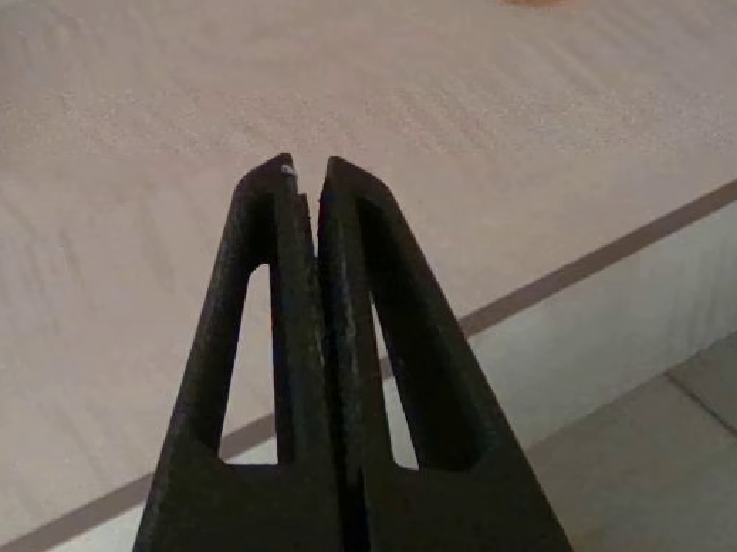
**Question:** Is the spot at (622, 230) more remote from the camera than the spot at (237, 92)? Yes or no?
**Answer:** no

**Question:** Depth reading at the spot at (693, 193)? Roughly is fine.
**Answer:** 58cm

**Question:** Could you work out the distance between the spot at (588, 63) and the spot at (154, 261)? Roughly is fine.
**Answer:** 35cm

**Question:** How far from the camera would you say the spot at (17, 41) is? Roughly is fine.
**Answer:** 73cm

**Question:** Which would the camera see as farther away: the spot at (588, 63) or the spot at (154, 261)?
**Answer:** the spot at (588, 63)

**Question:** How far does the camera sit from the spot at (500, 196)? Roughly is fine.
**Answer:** 58cm

